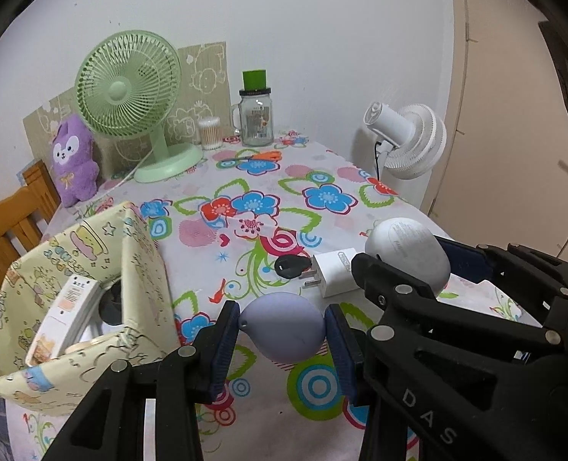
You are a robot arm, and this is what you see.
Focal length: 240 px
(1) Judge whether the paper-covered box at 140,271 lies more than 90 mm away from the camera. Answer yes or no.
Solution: Yes
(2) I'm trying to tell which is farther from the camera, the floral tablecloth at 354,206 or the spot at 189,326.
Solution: floral tablecloth at 354,206
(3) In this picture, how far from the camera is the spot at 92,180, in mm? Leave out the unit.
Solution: 408
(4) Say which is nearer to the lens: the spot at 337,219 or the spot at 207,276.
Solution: spot at 207,276
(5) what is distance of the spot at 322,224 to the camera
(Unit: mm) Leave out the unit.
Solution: 303
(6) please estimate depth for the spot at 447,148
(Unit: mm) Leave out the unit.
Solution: 943
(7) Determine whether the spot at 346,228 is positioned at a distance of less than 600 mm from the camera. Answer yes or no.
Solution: Yes
